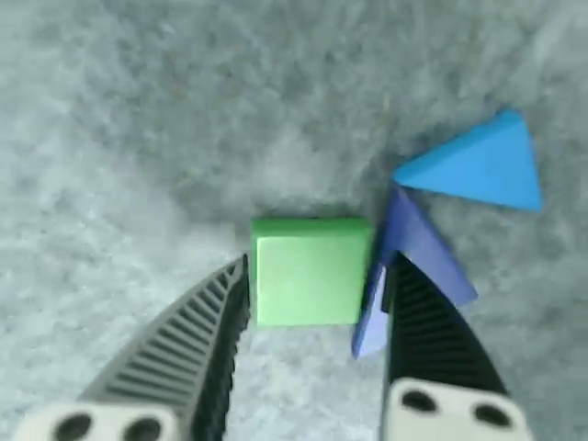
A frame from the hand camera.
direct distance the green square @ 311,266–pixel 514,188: 6 centimeters
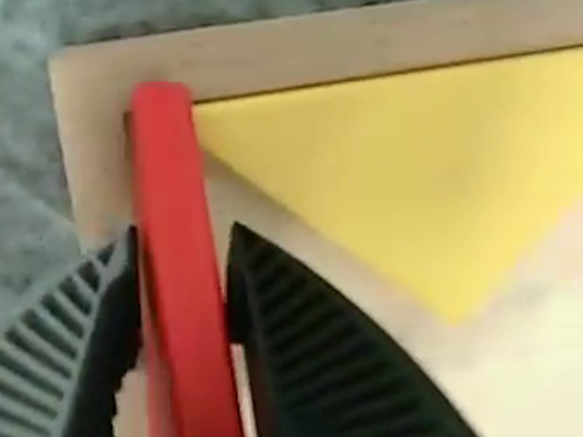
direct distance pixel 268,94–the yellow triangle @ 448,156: 3 centimeters
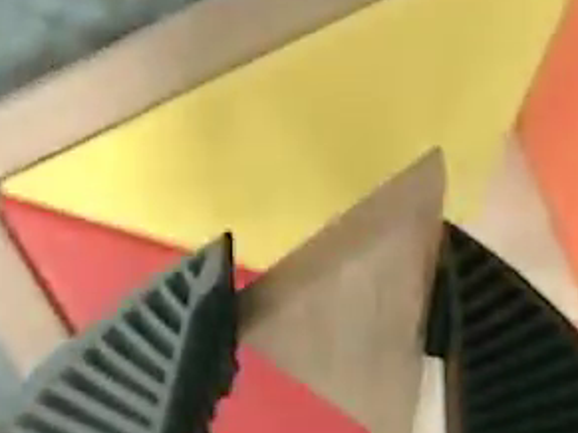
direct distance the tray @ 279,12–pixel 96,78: 3 centimeters
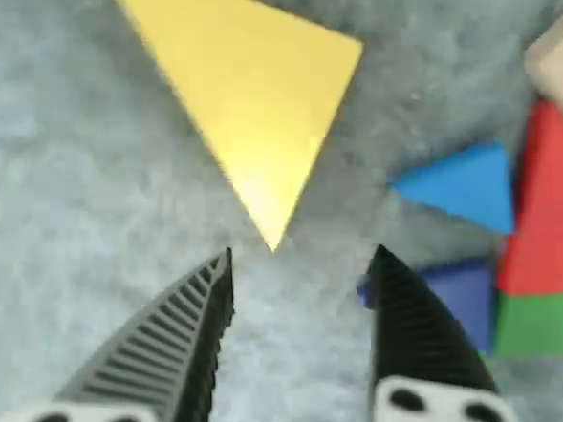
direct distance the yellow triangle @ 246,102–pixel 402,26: 5 centimeters
